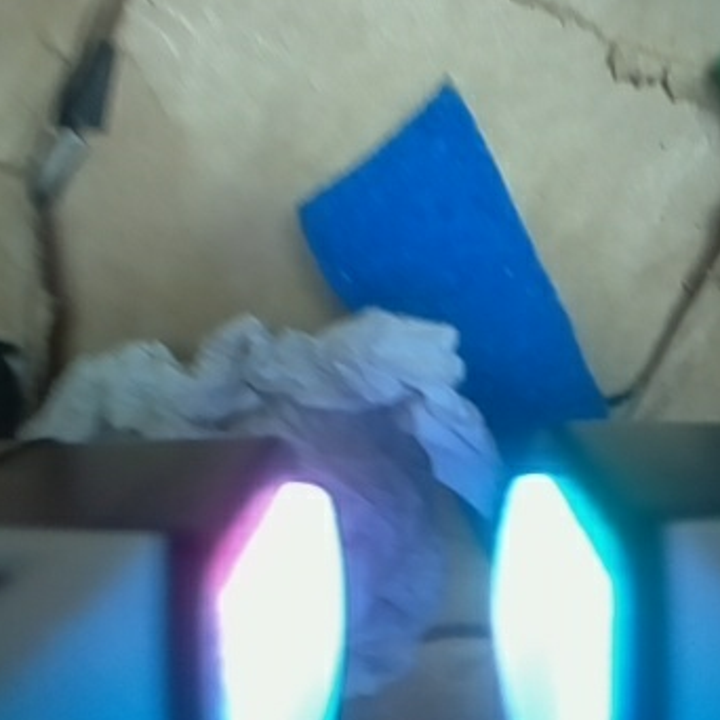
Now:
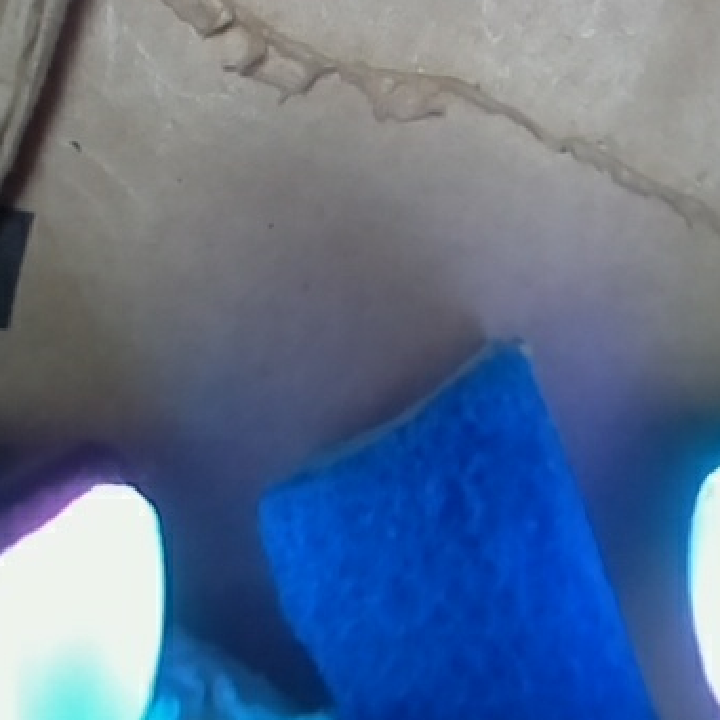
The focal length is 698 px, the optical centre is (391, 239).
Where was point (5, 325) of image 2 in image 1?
[104, 131]
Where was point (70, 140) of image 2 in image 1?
out of view
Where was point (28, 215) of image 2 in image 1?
[117, 49]
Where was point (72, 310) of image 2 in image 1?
[153, 112]
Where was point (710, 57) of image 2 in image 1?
out of view
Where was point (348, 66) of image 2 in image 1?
out of view
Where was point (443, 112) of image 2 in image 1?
out of view
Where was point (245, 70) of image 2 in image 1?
out of view
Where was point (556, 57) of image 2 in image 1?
out of view
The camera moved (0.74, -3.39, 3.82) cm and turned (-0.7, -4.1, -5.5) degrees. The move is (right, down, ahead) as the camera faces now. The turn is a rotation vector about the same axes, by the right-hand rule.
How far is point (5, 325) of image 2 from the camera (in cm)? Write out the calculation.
Same point in image 1: (104, 131)
Lens distortion: too large to triangulate
Depth by eye ≈ 7.8 cm
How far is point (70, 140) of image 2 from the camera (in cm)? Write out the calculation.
Same point in image 1: out of view, so can't triangulate
Depth by eye ≈ 7.7 cm
